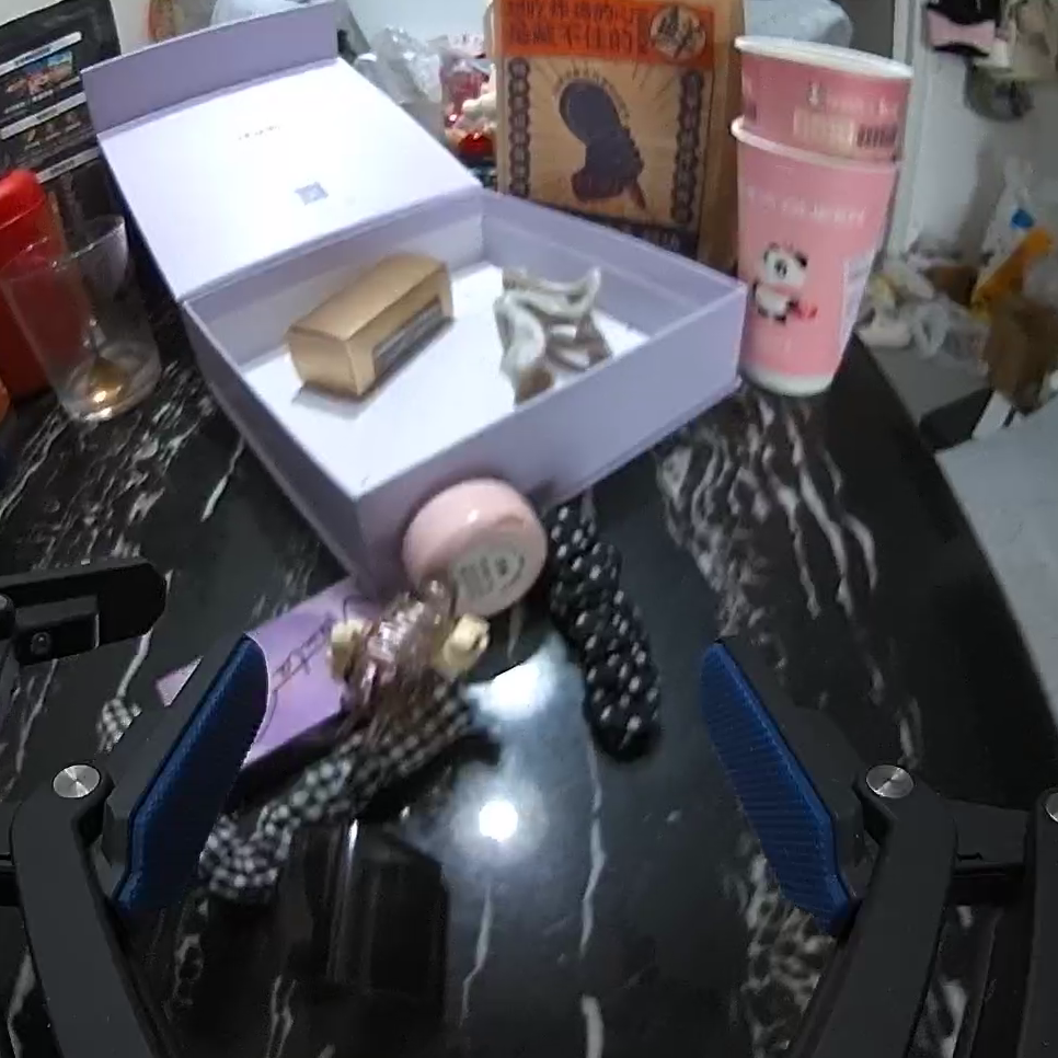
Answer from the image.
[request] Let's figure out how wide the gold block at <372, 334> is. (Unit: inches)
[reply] 2.1 in
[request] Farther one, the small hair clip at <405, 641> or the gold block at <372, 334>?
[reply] the gold block
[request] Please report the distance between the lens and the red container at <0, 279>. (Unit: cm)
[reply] 30.5 cm
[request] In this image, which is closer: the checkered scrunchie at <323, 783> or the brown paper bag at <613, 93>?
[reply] the checkered scrunchie
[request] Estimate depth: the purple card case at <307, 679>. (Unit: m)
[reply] 0.213 m
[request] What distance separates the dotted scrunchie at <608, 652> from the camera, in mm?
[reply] 203 mm
